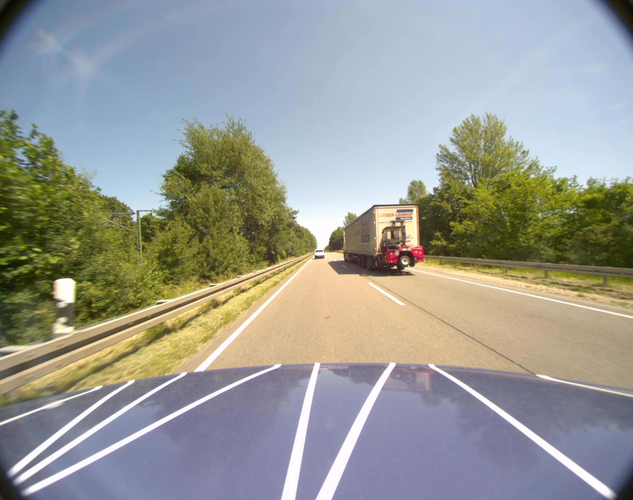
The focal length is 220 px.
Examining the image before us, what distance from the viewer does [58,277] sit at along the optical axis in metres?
4.39

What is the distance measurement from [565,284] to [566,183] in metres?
11.2

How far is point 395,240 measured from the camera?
1039cm

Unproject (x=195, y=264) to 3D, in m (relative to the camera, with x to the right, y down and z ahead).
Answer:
(-6.80, 0.64, 12.33)

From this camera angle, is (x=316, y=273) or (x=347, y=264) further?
(x=347, y=264)

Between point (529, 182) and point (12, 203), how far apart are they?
74.1 feet

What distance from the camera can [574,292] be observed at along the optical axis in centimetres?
794

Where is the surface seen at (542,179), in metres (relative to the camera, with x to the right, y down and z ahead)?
(14.74, -4.79, 14.58)

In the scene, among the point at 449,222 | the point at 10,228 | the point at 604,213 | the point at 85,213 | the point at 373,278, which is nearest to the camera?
the point at 10,228

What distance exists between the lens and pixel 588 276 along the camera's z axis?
8153mm

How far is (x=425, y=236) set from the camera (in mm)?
11076

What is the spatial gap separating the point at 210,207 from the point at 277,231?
574 inches

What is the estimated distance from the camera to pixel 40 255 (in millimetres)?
4369

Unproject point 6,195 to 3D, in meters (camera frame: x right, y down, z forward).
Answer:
(-4.54, -0.82, 3.24)

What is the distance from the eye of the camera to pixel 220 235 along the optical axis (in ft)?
44.4

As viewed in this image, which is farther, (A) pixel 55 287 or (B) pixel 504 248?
(B) pixel 504 248

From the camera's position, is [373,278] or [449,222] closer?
[373,278]

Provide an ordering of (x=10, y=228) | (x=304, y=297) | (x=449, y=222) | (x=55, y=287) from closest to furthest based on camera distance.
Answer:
(x=10, y=228), (x=55, y=287), (x=304, y=297), (x=449, y=222)

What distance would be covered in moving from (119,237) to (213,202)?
653 cm

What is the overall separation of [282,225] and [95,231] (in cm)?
2326

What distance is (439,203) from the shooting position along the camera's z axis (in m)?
28.1

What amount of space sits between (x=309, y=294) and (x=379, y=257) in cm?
517

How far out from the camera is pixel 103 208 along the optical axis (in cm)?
603
